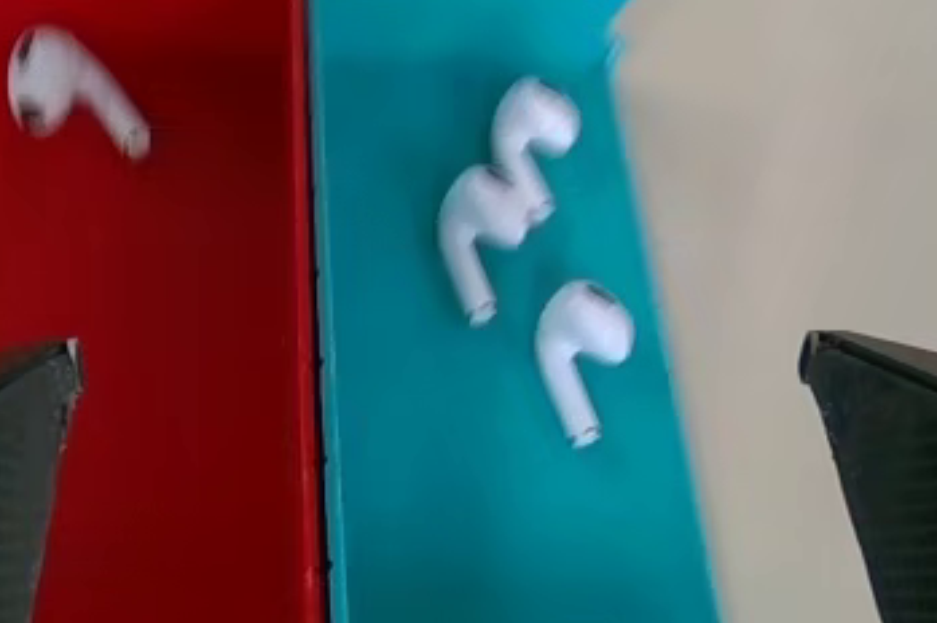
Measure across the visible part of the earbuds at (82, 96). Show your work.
Real span ≈ 2.0 cm
Endpoints: (43, 136), (109, 70)
Span in pixels = √((109 − 43)² + (136 − 70)²) = 93 px
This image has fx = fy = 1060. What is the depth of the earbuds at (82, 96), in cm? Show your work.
Depth = focal length × real span / span in pixels = 1060 × 2.0 / 93 = 22.8 cm
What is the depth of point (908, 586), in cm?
8.5
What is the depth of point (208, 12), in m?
0.23
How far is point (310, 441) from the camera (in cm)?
18.0
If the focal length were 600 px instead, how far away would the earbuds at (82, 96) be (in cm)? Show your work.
Depth = focal length × real span / span in pixels = 600 × 2.0 / 93 = 12.9 cm
